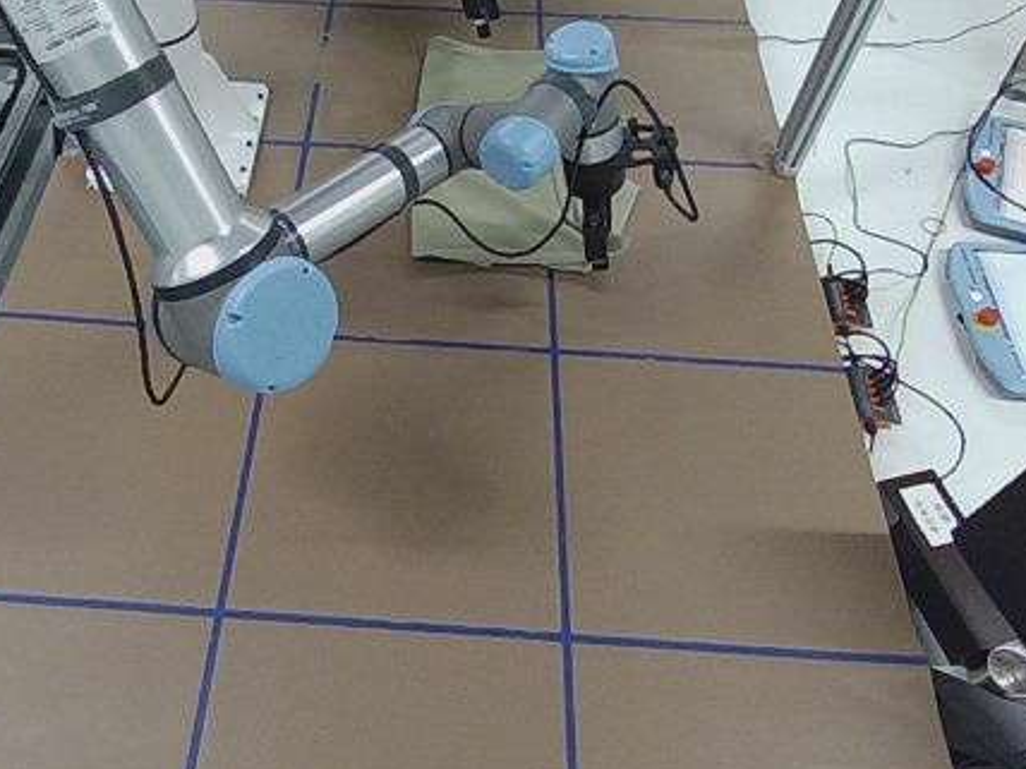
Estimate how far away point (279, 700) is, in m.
0.961
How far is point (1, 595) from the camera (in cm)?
103.1
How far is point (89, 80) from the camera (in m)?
0.631
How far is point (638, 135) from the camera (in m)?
1.037
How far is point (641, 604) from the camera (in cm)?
102.8
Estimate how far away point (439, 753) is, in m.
0.933
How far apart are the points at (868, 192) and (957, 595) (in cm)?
77.8
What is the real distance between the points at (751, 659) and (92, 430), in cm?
84.7
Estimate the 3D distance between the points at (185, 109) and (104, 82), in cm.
6.5
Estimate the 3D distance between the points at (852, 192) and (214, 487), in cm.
121.8
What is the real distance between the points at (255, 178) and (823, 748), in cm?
109.1
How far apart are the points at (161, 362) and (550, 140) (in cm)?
61.0
